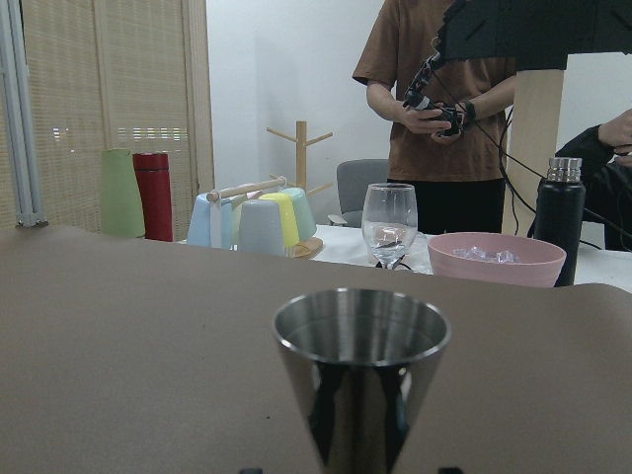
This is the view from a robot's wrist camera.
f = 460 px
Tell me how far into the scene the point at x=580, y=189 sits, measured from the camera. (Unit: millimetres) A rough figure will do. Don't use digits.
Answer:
seven hundred thirty-five millimetres
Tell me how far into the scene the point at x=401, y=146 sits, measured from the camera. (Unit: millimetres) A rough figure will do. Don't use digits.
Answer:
one thousand four hundred seventy-six millimetres
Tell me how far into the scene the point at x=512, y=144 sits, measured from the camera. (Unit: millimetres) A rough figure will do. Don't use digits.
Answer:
one thousand twenty-nine millimetres
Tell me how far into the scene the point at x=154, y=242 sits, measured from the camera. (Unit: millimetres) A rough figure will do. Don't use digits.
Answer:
six hundred eighty-four millimetres
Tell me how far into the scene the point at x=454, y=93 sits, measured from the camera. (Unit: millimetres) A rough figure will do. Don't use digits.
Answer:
one thousand three hundred fifty-six millimetres
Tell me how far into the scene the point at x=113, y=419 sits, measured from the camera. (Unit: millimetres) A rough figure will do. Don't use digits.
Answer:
two hundred sixty-eight millimetres
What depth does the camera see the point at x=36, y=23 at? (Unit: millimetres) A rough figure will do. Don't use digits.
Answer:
one thousand two hundred twelve millimetres
